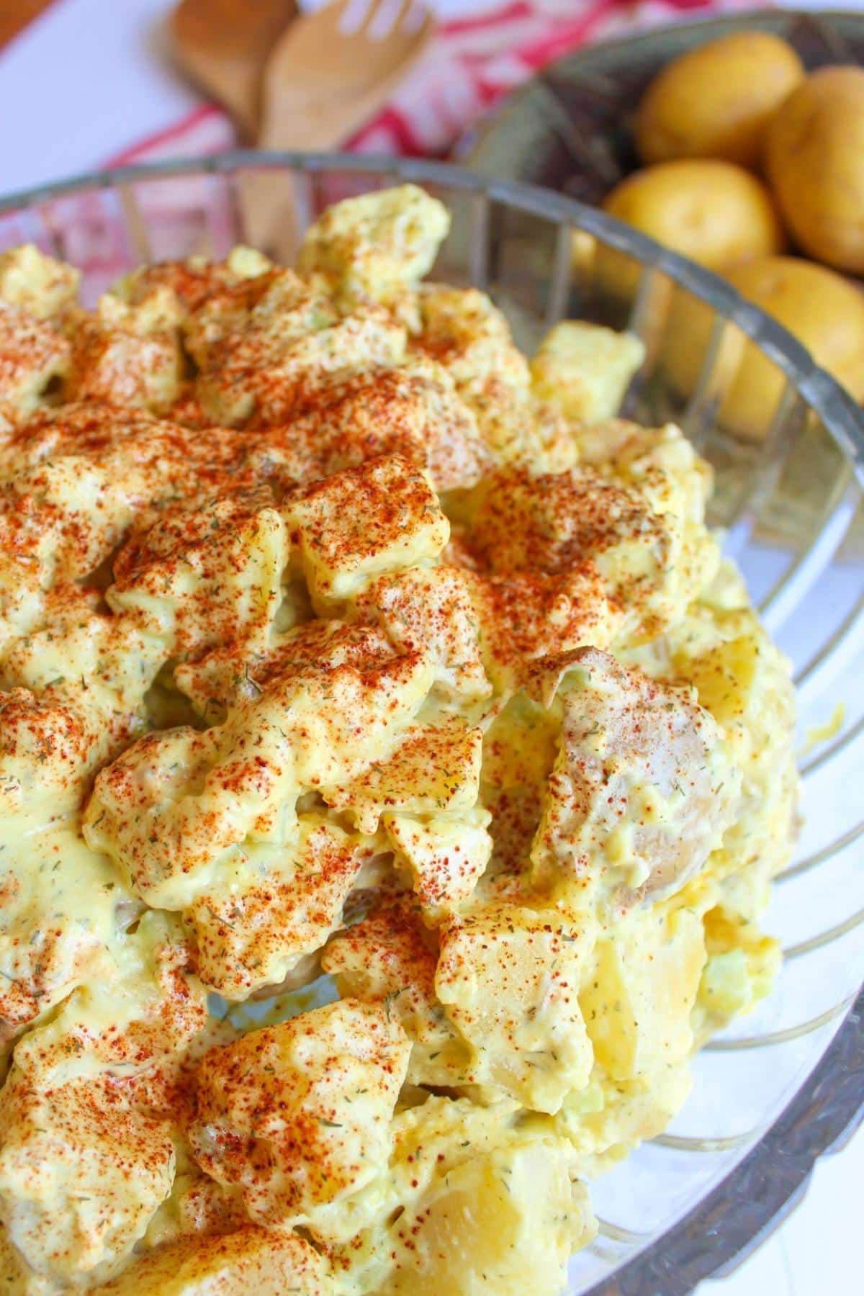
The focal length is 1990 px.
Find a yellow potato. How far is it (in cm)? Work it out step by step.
Location: (692, 217)
Endpoints: (599, 249), (772, 205)
Size in the image = √((772 − 599)² + (249 − 205)²) = 179 px
True size ≈ 5.6 cm
Depth = focal length × true size / size in the image = 1990 × 5.6 / 179 = 62.3 cm
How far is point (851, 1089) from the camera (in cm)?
41.2
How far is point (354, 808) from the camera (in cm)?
39.7
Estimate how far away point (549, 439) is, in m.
0.460
